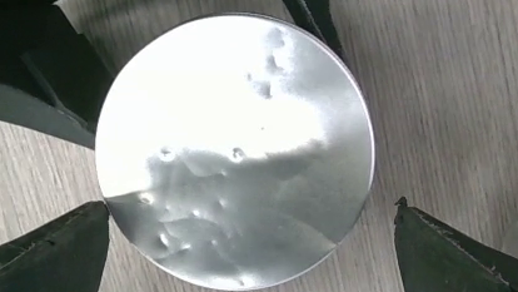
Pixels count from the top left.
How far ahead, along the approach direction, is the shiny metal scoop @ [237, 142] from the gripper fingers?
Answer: 0.013 m.
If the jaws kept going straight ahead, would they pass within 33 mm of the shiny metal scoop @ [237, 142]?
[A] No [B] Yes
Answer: B
